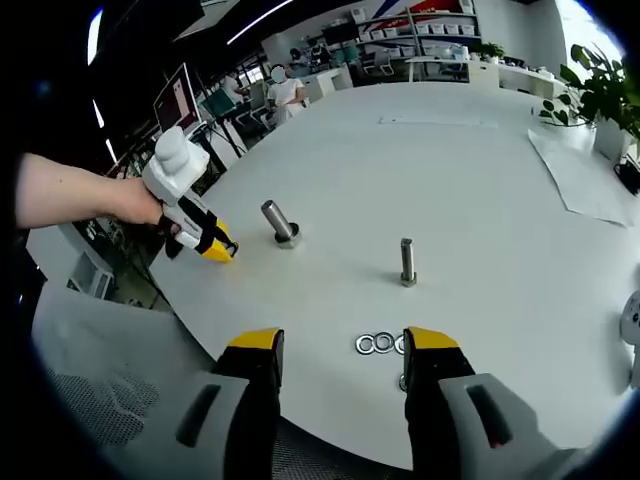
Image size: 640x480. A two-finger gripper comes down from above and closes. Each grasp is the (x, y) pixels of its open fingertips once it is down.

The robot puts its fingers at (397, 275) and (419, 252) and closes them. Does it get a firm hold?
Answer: Yes

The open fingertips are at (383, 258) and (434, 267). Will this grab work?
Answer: Yes

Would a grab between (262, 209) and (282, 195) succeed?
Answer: No

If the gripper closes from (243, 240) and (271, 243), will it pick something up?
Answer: No

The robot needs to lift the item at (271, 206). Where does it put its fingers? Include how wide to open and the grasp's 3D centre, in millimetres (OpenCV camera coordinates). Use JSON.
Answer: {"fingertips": [[268, 225], [289, 218]], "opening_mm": 29, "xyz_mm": [-72, -20, 260]}

